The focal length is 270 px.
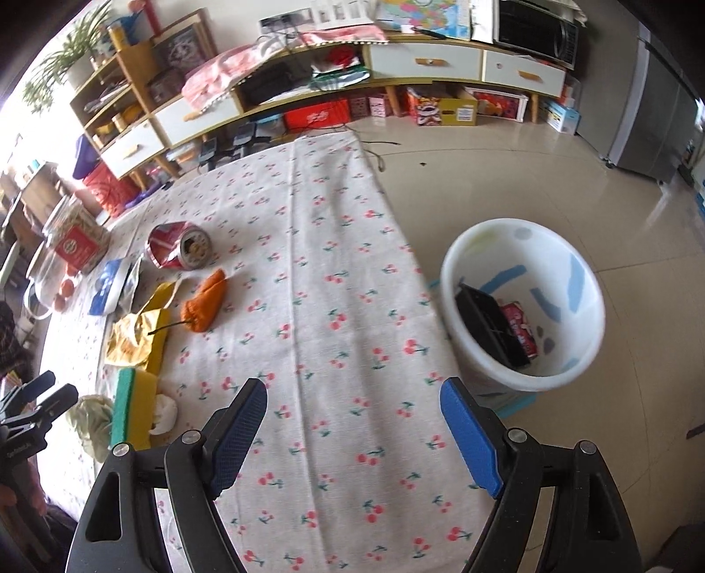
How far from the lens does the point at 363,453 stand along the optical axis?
0.563 ft

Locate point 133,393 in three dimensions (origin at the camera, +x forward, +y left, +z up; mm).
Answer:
(169, 190, -71)

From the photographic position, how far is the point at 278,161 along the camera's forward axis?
0.346 metres

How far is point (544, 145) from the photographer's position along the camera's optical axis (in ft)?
2.708

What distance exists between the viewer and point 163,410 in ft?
0.619

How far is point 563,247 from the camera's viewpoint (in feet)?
0.777

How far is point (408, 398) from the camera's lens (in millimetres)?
191

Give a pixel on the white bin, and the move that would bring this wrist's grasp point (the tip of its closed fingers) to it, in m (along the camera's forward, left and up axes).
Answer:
(573,353), offset (0.091, -0.234, -0.009)

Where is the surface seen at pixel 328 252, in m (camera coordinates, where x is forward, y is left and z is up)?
(0.255, 0.024, 0.056)

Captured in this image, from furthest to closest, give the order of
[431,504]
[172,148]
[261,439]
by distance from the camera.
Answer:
[172,148] → [261,439] → [431,504]

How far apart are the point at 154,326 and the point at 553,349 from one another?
0.481 meters

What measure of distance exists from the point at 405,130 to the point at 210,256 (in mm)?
992

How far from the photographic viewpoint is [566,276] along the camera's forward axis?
0.822 ft

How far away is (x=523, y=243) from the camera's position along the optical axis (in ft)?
0.895

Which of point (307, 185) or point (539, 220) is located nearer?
point (307, 185)

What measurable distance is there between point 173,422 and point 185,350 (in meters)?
0.073

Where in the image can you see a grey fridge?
(661,128)

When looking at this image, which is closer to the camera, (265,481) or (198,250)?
(265,481)

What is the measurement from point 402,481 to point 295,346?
13.3 centimetres
